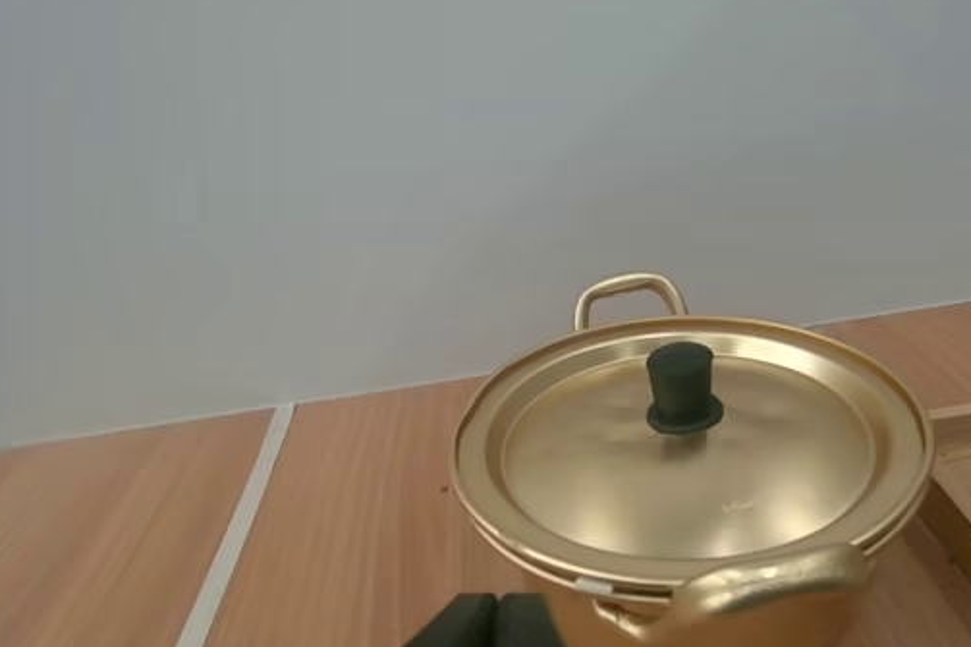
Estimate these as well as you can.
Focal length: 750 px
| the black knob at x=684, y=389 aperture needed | 2.1 centimetres. |
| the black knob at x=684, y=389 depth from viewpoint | 25.7 centimetres. |
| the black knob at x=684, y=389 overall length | 3.2 centimetres. |
